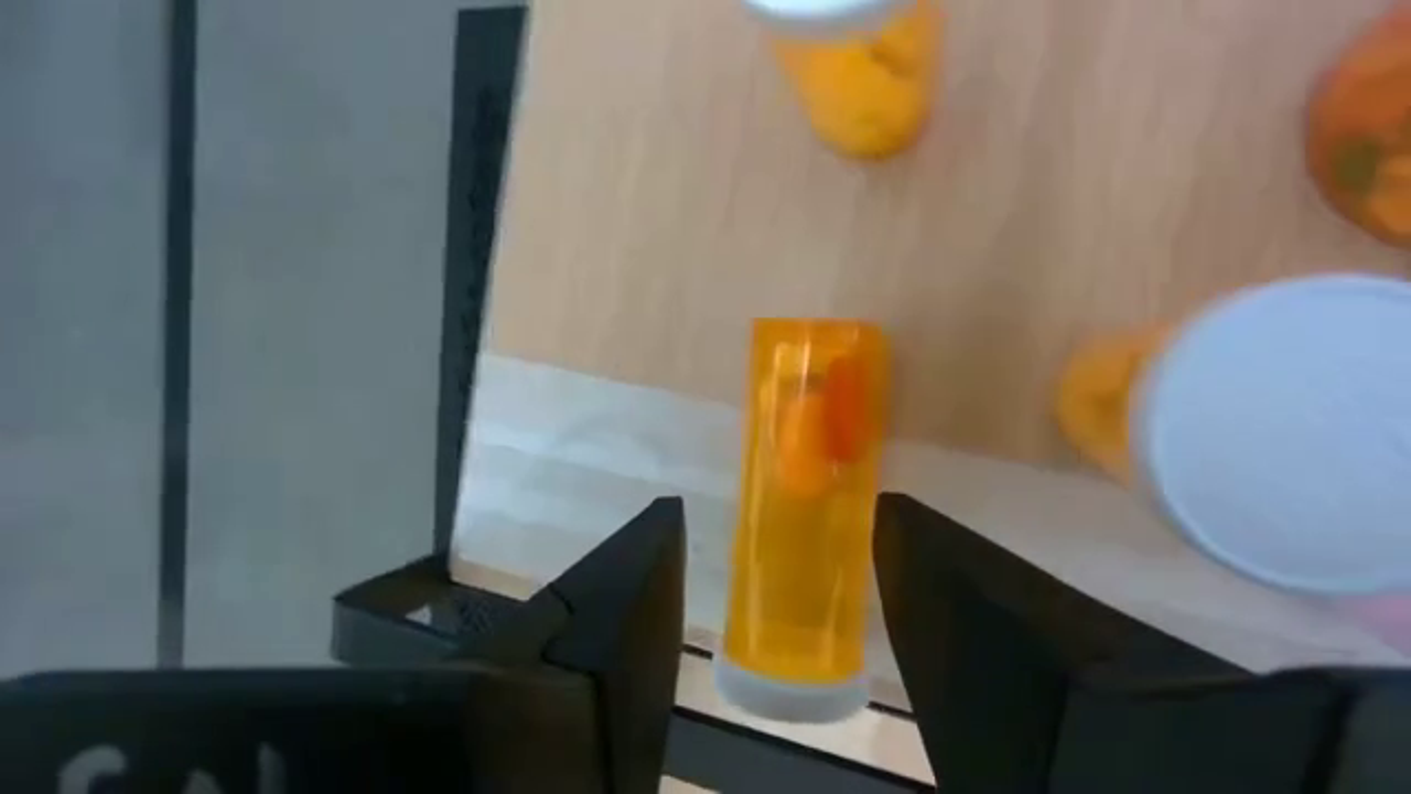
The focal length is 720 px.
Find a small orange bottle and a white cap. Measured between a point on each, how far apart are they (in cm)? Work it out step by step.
Small orange bottle: pixel (790, 676), depth: about 10.6 cm
White cap: pixel (1271, 417), depth: about 6.0 cm
Difference across the image: about 5.3 cm
Depth difference = 10.6 - 6.0 = 4.6 cm
Straight-line distance = sqrt(difference across the image^2 + depth difference^2) = sqrt(5.3^2 + 4.6^2) = 7.0 cm
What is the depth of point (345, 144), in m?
1.338
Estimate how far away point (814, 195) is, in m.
0.129
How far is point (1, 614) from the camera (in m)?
1.698
